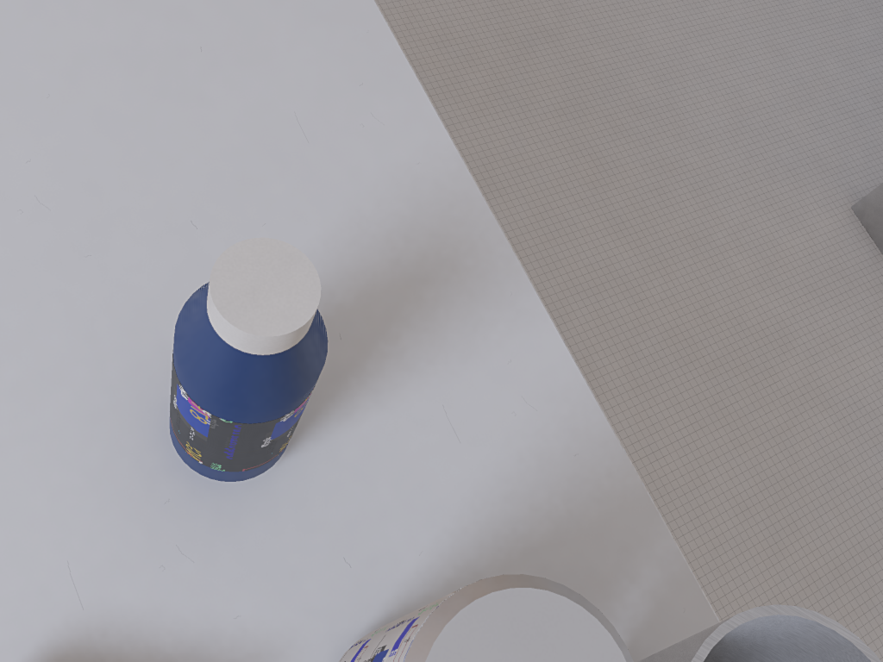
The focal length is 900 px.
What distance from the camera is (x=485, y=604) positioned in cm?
22.6

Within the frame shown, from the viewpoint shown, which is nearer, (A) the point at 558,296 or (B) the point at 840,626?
(B) the point at 840,626

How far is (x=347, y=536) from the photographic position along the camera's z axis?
346mm

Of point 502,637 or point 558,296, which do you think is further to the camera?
point 558,296

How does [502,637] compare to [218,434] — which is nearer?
[502,637]

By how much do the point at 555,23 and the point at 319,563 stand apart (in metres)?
1.452

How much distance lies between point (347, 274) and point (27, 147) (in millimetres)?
142

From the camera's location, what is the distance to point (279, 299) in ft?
0.799

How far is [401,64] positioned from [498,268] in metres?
0.118

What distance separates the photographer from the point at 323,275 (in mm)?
388

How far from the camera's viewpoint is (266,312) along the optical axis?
24.1 cm

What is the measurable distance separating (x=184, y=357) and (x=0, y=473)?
0.107 metres

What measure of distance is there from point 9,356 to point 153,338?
5.2 centimetres

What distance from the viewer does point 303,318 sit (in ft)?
0.798

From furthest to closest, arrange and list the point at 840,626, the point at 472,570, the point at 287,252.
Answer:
the point at 472,570
the point at 840,626
the point at 287,252

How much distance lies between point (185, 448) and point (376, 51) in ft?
0.745

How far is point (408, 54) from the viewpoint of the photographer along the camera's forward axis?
149.0 cm

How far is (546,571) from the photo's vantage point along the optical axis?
363 millimetres

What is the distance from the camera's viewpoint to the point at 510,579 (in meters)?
0.233

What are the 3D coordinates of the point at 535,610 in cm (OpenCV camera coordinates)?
(2.4, 7.1, 22.9)

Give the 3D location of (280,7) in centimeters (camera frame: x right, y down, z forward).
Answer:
(-7.9, -15.9, 44.0)

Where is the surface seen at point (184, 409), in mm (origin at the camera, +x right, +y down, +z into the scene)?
(-83, 25, 290)

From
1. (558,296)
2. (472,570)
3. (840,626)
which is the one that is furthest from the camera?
(558,296)
